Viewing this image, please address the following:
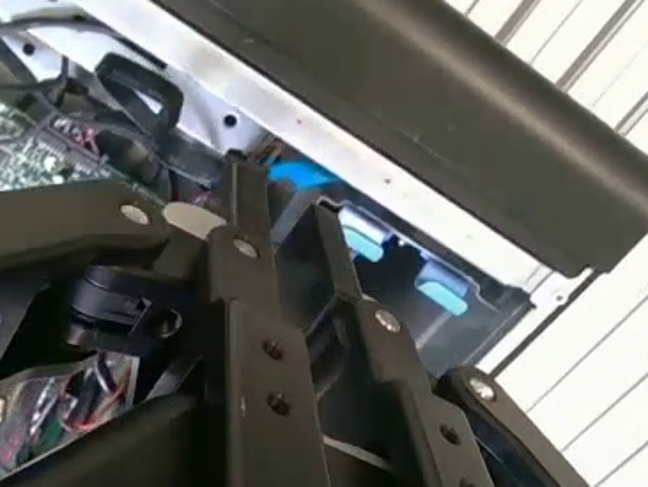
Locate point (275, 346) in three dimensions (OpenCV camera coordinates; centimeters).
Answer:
(-0.7, 1.4, 9.6)

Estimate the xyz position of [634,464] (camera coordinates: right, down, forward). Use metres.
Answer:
(0.191, 0.137, 0.454)

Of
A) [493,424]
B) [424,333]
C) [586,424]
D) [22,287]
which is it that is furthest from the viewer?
[586,424]

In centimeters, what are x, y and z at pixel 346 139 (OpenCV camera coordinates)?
(0.5, -2.6, 17.9)

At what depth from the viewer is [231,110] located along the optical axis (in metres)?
0.246

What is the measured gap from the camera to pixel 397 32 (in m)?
0.170

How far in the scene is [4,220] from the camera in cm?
9.0

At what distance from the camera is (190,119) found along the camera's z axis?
0.807ft

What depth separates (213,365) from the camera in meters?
0.091

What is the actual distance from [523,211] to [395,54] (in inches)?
2.13

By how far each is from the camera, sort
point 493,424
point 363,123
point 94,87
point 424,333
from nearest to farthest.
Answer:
point 493,424
point 363,123
point 424,333
point 94,87

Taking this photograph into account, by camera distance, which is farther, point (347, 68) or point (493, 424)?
point (347, 68)

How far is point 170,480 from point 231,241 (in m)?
0.052

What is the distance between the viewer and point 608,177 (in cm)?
19.0

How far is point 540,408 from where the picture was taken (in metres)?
0.429

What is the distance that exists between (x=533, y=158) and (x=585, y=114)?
1.8 centimetres

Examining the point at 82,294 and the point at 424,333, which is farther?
the point at 424,333

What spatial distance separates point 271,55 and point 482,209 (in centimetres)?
6.8

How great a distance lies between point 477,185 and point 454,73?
0.097ft

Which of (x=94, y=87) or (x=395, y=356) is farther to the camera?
(x=94, y=87)

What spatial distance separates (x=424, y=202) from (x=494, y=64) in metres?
0.038

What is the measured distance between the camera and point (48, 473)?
2.69 inches

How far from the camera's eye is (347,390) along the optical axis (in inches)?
4.59
